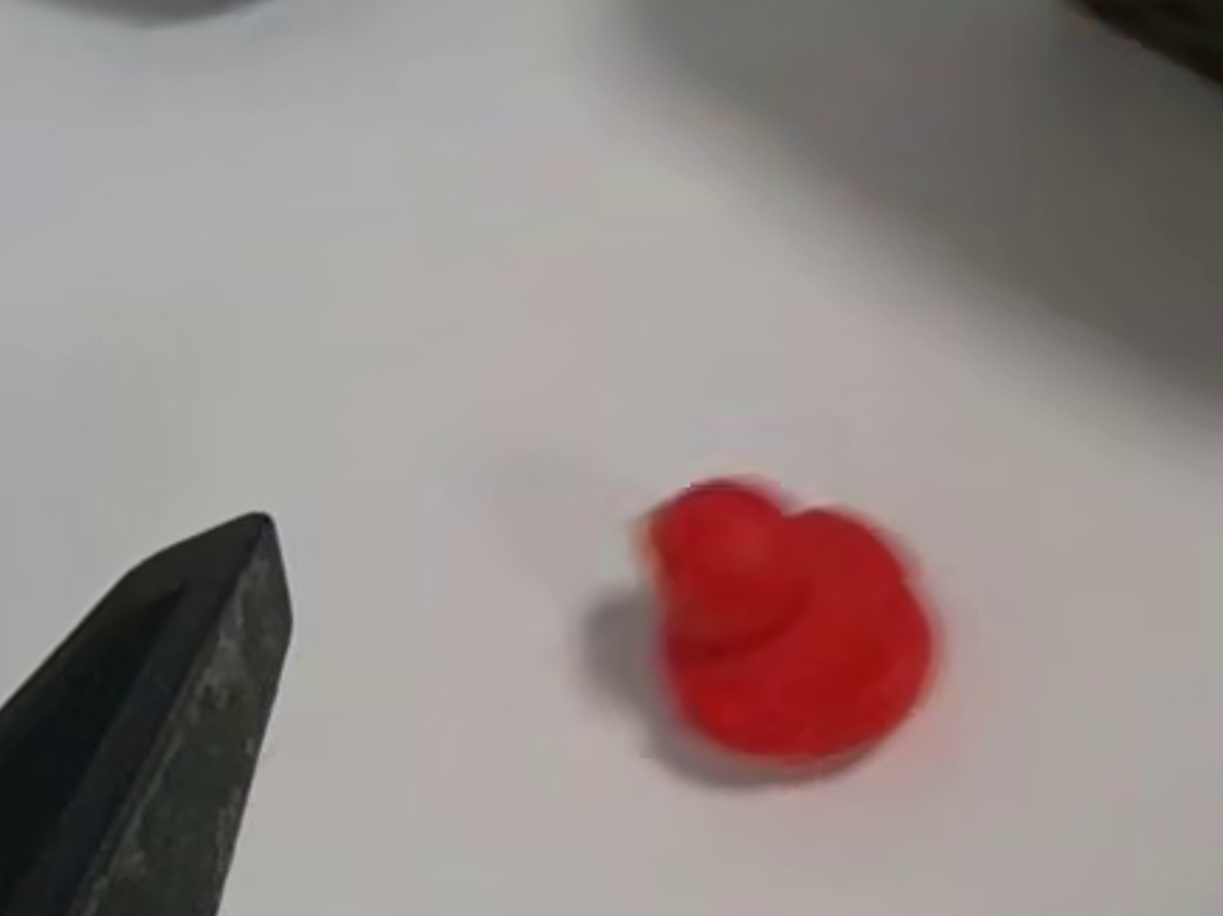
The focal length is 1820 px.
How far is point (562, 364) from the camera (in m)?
0.367
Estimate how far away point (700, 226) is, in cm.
37.7
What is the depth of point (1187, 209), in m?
0.357
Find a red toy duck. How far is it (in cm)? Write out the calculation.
Position in the image: (790, 621)
Edges: (654, 638), (929, 607)
Size in pixels = sqrt((929 - 654)^2 + (638 - 607)^2) = 277 px
Real size: about 4.6 cm
Depth = focal length * real size / size in pixels = 1820 * 4.6 / 277 = 30.2 cm
